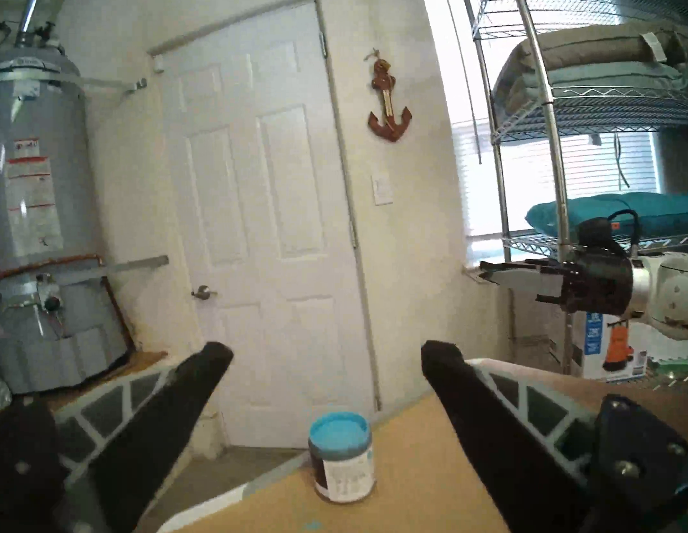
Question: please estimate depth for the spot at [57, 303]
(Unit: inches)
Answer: Estimated at 37.7 inches.

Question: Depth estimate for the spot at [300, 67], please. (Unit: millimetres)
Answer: 1230 millimetres.

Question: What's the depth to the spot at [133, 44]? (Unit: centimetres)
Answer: The spot at [133, 44] sits about 128.8 centimetres away.

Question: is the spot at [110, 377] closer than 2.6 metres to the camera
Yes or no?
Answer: Yes

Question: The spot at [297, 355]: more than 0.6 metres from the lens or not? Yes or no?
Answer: Yes

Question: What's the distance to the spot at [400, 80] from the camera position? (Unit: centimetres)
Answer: Maybe 113.8 centimetres.

